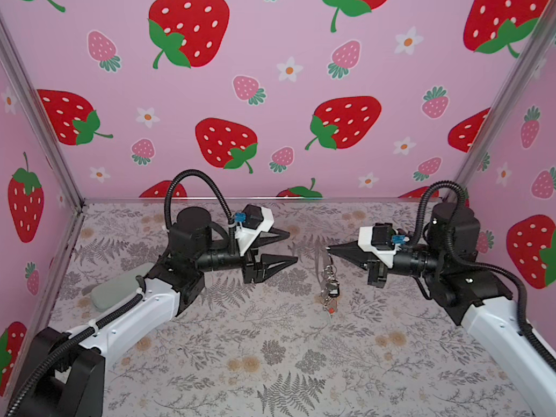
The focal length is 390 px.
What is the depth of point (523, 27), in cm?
87.7
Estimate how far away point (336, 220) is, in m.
1.191
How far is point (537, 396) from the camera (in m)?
0.456
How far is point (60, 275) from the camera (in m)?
1.092
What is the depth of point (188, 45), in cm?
91.6
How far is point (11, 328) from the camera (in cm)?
93.7
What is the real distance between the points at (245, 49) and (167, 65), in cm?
19.3
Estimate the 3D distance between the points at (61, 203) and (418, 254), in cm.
102.9
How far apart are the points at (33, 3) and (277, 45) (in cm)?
53.5
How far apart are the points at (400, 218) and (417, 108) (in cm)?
32.9
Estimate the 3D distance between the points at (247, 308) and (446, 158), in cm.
74.0
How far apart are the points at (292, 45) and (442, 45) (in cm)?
35.3
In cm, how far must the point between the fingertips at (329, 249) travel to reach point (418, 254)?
14.5
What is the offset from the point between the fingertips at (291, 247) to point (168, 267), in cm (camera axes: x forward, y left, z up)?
-7.7, 21.8, -3.2
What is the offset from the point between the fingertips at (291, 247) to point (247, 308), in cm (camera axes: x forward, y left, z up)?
26.1, 8.1, -16.2
